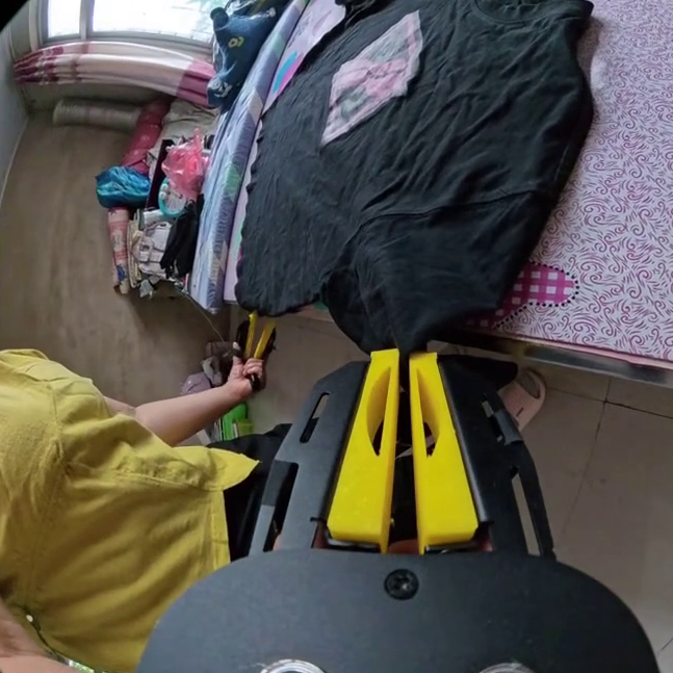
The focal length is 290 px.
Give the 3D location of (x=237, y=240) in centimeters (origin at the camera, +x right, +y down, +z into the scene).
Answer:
(-29.8, -27.9, 83.1)

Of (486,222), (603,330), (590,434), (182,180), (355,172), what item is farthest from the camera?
(182,180)

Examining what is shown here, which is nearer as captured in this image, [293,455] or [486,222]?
[293,455]

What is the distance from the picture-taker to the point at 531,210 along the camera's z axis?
0.159 meters

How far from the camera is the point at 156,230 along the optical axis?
69.77 inches

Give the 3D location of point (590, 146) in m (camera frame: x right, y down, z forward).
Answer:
(0.163, -0.138, 0.124)

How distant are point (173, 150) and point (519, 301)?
203.2cm

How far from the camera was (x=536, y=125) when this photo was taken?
0.485 feet

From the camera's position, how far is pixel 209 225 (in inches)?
39.62

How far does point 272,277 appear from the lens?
1.743 ft

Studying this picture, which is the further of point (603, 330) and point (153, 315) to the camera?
point (153, 315)

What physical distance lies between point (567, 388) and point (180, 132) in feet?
10.586

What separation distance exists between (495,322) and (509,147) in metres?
0.140

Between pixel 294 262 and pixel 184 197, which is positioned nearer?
pixel 294 262

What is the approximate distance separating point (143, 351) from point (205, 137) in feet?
6.781

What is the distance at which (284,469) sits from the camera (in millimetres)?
75

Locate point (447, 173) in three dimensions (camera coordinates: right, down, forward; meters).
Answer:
(0.090, -0.144, 0.220)

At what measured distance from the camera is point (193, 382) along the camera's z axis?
2932 mm

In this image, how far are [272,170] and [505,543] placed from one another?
28.68 inches

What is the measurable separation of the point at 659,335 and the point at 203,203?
1583mm

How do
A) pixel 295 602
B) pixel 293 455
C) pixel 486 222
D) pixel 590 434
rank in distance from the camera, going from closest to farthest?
pixel 295 602 < pixel 293 455 < pixel 486 222 < pixel 590 434

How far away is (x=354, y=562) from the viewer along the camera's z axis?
0.046 metres

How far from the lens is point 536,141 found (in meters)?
0.147
